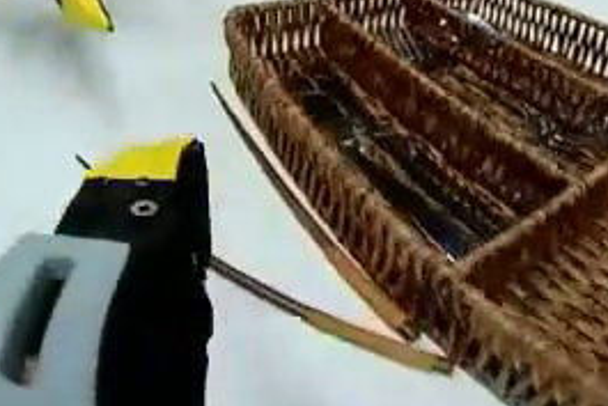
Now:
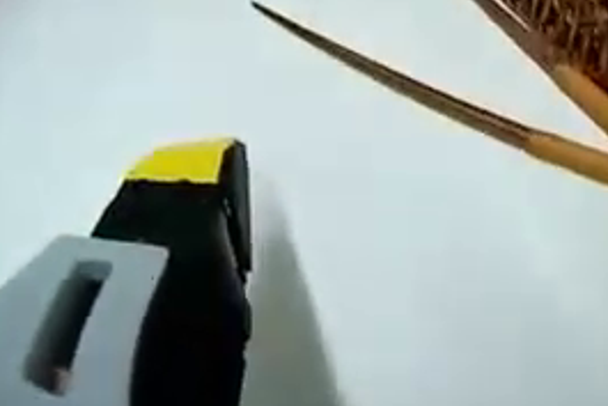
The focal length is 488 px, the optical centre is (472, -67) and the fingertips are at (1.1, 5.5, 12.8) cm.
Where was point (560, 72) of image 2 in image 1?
[331, 252]
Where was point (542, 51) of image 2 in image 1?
[318, 230]
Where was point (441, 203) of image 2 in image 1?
[239, 358]
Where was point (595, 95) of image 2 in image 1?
[358, 276]
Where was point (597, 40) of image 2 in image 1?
[359, 231]
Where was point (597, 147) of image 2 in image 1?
[359, 324]
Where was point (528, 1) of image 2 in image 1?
[307, 183]
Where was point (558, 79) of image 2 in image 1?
[330, 257]
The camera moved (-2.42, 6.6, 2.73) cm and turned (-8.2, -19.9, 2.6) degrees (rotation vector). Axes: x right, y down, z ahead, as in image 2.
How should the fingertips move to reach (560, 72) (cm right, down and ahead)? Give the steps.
In image 1: (331, 252)
Lens distortion: too large to triangulate
Depth by eye ≈ 18.3 cm
Right of the camera ≈ 3.4 cm
Down from the camera ≈ 5.4 cm
Offset = (right, down, depth) - fingertips = (3.4, 5.4, 18.3) - (1.1, 5.5, 12.8) = (2.3, -0.1, 5.5) cm
Between the fingers? no
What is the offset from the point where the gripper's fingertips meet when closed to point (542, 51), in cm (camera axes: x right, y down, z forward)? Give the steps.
In image 1: (318, 230)
Lens distortion: too large to triangulate
Depth by eye ≈ 19.7 cm
Right of the camera ≈ 2.9 cm
Down from the camera ≈ 4.9 cm
Offset = (right, down, depth) - fingertips = (2.9, 4.9, 19.7) - (1.1, 5.5, 12.8) = (1.8, -0.6, 6.9) cm
Between the fingers? no
